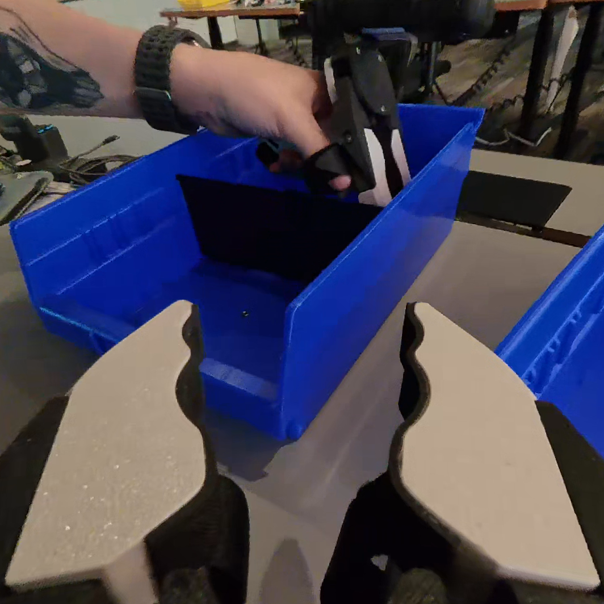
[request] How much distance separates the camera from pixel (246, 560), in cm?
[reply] Around 20.4cm.
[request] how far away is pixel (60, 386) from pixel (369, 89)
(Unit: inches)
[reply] Around 11.7in.
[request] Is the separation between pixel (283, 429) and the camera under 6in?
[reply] No.
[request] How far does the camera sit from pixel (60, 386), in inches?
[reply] Around 12.4in.
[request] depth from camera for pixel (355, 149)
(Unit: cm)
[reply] Around 31.6cm.
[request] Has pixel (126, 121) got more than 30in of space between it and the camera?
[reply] Yes.
